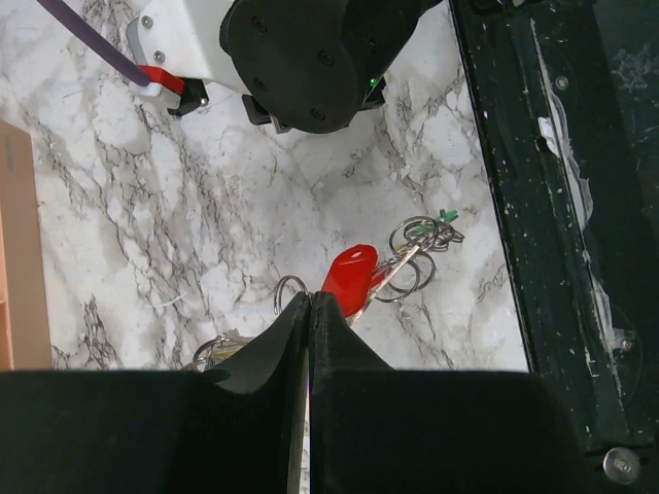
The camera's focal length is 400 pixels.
What depth does the camera see the point at (556,149) at (inches)? Roughly is fine. Spell it out. Answer: Fourteen inches
Distance between the point at (46,83) and the point at (139,227) please
Answer in inches. Roughly is fine. Spell it out. Answer: Seven inches
depth from camera for the point at (378,314)
Answer in inches. Roughly is fine. Spell it out. Answer: Fourteen inches
I want to know how far the point at (140,318) is from the camera. Answer in inches. Roughly is fine. Spell it out. Answer: Fourteen inches
Tell me how far into the scene the point at (142,184) sits, measured from the camera. Answer in inches. Roughly is fine. Spell it out. Answer: Fifteen inches
